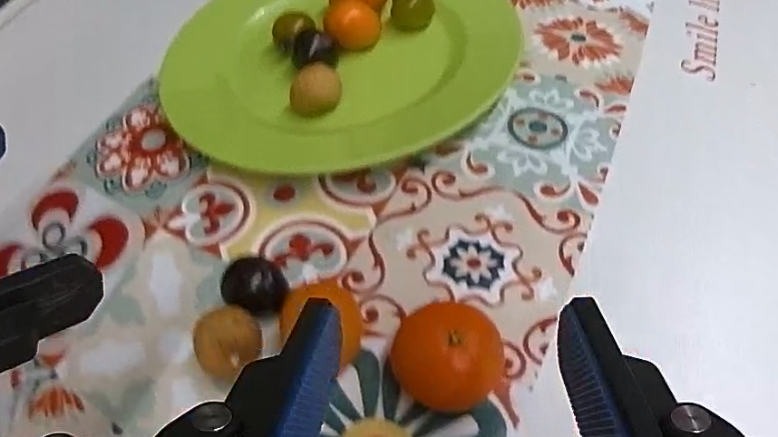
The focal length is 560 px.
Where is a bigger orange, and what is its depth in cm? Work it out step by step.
Position in the image: (449, 344)
Opposite edges: (389, 357), (503, 357)
Size in pixels = 503 − 389 = 114 px
Physical size ≈ 4.0 cm
Distance = focal length × physical size / size in pixels = 560 × 4.0 / 114 = 19.6 cm
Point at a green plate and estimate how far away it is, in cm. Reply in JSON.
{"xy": [419, 86], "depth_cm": 31.1}
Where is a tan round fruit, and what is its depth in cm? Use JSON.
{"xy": [227, 335], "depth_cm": 19.0}
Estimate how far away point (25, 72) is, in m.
0.35
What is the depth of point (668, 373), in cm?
20.3
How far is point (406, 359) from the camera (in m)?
0.18
